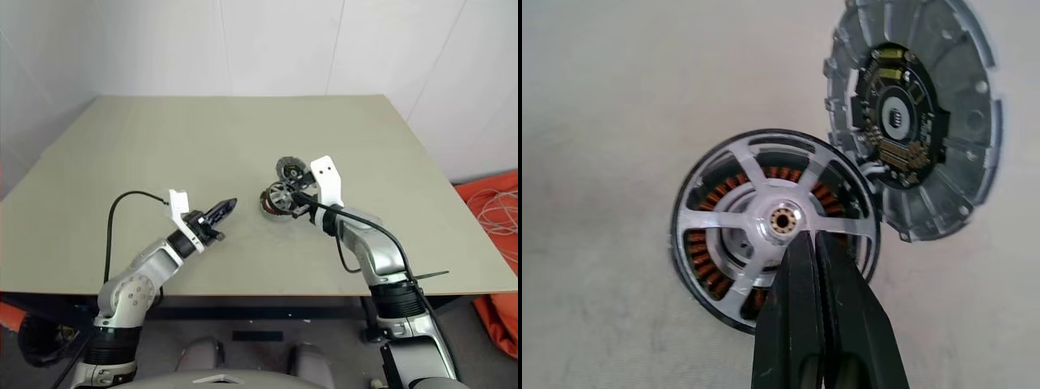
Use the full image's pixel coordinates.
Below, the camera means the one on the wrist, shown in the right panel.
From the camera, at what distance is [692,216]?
12.3cm

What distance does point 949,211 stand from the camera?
0.100 meters

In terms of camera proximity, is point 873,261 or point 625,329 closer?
point 873,261

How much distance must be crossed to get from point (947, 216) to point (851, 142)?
0.054 m

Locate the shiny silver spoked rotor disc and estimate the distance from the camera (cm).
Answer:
[772,242], 11.3 cm

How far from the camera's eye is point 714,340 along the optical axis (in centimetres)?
14.7

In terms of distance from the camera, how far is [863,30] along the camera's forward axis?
11.8cm

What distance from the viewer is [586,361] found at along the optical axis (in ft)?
0.470

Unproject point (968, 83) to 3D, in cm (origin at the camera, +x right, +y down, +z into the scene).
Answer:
(5.0, -2.9, 8.2)

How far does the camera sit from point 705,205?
12.6 centimetres

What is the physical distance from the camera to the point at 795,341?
6.1cm

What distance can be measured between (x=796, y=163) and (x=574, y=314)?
0.431 feet

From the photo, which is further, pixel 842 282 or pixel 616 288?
pixel 616 288

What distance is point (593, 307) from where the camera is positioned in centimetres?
15.7

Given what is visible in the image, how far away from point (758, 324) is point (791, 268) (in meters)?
0.016

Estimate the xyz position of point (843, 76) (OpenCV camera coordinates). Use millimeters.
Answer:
(29, -50, 137)

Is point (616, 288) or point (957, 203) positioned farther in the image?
point (616, 288)

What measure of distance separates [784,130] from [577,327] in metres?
0.136
